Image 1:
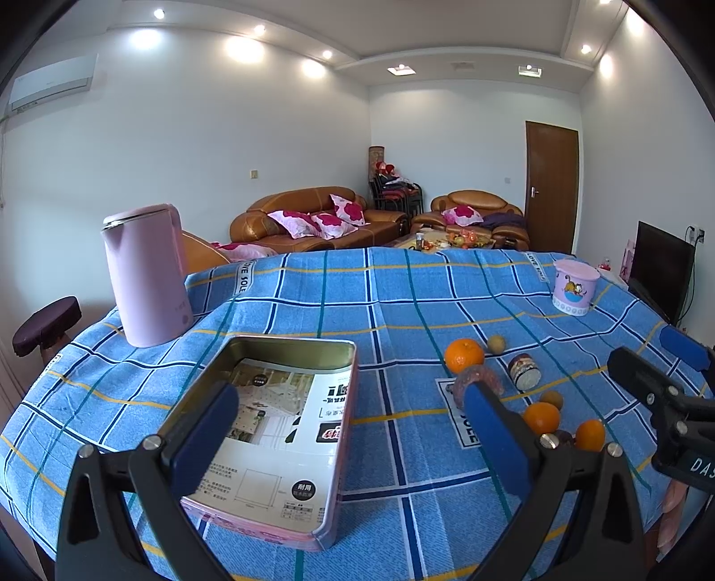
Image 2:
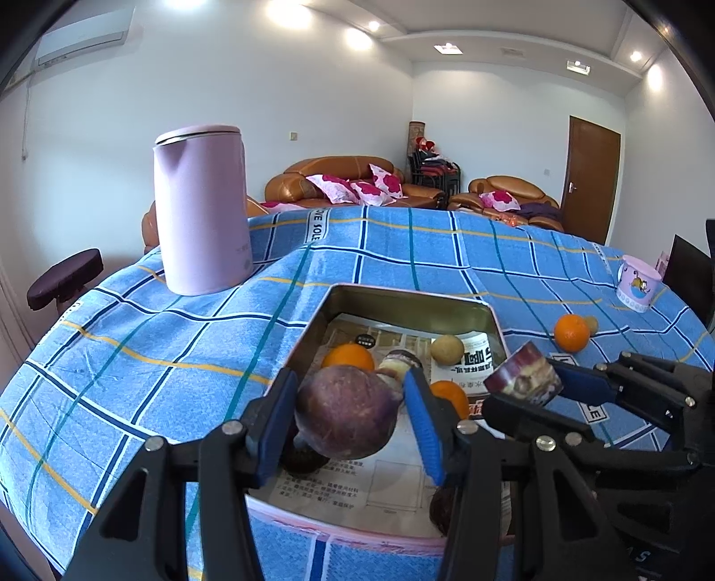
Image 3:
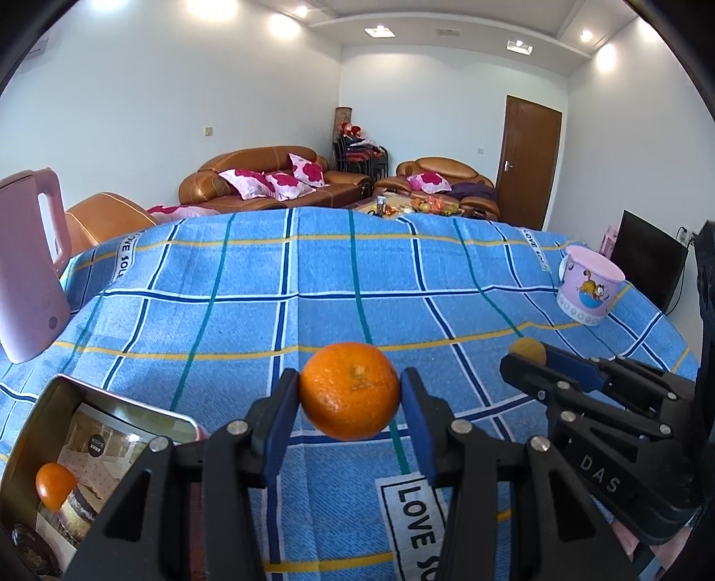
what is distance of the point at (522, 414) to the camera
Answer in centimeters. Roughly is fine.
17 centimeters.
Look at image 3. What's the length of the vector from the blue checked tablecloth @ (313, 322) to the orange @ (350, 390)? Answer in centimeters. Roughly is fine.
14 centimeters.
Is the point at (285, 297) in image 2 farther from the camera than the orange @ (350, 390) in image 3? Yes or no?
Yes.
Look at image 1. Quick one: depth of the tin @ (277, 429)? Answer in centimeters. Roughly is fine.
23 centimeters.
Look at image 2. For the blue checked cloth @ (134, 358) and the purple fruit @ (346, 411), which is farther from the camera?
The blue checked cloth.
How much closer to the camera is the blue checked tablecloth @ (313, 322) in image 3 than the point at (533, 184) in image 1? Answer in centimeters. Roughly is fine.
283 centimeters.
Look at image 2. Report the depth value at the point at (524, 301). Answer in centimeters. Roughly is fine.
32 centimeters.
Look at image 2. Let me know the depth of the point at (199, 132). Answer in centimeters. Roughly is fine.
23 centimeters.
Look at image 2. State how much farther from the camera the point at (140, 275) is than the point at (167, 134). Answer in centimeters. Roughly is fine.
10 centimeters.
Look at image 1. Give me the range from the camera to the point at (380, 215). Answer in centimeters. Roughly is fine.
339 centimeters.
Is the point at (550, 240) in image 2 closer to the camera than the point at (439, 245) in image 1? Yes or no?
Yes.
